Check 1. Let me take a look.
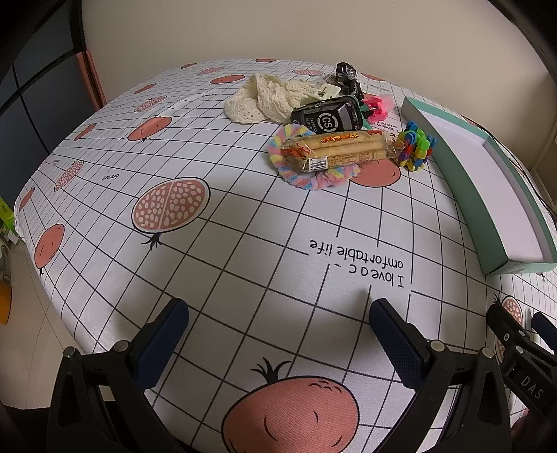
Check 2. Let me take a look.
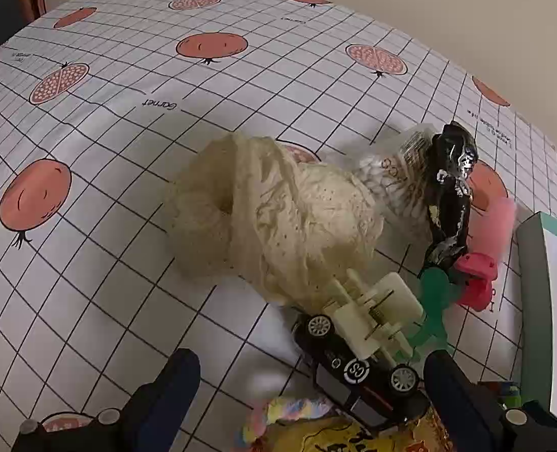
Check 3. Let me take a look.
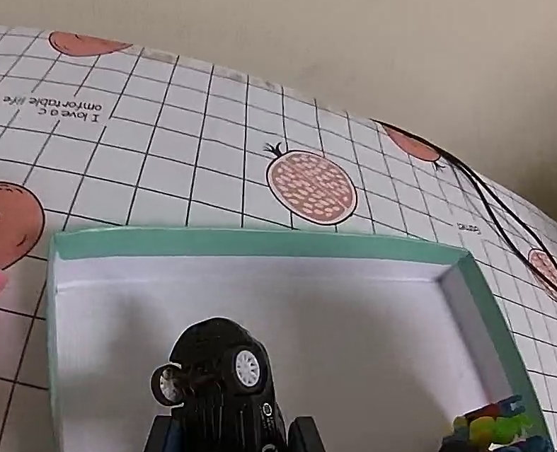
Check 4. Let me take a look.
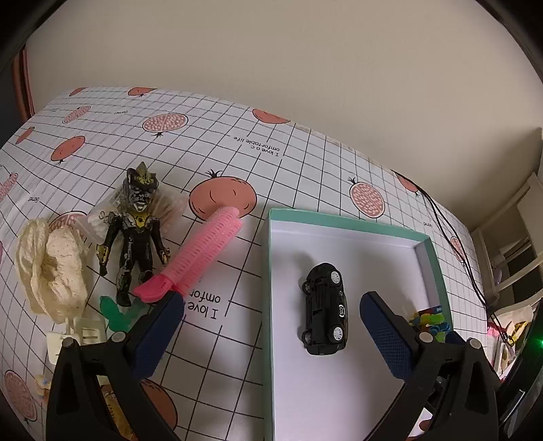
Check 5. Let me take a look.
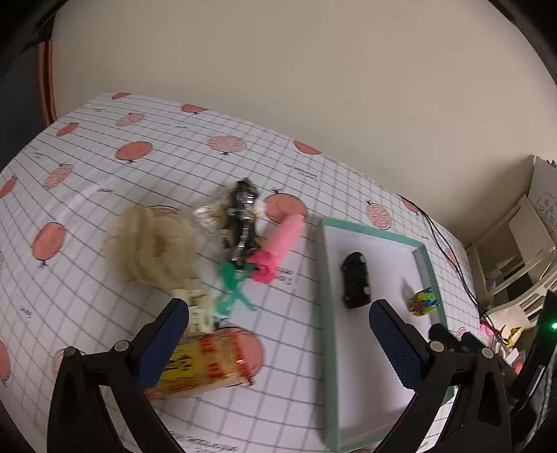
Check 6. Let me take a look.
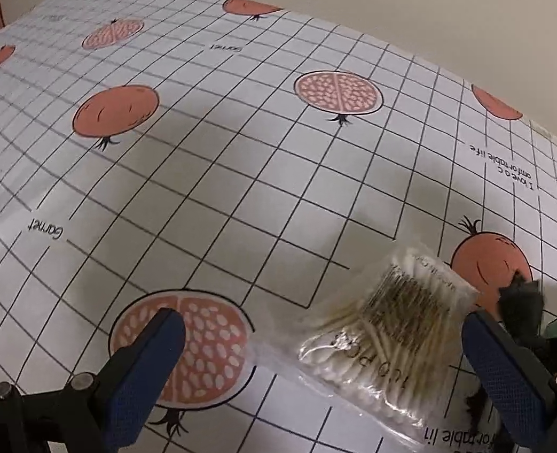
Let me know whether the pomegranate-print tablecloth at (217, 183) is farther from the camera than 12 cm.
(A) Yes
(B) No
A
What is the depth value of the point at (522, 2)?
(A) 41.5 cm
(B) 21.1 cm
B
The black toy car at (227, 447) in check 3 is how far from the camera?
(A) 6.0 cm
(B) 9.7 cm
B
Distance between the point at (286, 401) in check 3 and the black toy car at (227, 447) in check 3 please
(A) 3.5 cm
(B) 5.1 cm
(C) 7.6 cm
C
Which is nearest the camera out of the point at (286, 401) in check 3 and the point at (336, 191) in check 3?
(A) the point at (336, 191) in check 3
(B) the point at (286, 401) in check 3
B
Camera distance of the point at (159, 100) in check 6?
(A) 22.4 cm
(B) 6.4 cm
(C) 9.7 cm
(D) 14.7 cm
A
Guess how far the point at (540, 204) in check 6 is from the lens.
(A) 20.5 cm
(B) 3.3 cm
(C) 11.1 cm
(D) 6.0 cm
A
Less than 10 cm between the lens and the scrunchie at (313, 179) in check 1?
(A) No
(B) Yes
A
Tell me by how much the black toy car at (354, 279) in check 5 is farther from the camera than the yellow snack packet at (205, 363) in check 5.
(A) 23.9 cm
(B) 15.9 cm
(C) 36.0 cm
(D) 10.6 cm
D
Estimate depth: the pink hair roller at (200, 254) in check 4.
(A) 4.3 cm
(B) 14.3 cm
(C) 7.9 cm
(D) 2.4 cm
B
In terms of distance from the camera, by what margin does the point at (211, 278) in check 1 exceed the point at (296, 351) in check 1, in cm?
2.2 cm
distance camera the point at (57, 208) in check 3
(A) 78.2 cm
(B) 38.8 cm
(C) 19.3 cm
C
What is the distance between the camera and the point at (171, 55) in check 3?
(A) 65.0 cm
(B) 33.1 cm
B
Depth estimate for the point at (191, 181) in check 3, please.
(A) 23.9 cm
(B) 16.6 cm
A
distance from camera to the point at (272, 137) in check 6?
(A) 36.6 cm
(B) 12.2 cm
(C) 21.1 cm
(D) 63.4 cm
C
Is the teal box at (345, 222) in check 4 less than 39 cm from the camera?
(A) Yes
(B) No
A
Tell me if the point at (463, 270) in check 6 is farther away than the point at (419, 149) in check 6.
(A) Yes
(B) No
B
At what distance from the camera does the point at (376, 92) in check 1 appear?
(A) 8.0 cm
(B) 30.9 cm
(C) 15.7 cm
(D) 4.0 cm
B
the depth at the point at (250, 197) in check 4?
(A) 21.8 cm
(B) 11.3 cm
A
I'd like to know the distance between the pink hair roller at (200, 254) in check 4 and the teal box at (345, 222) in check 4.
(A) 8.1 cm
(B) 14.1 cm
B
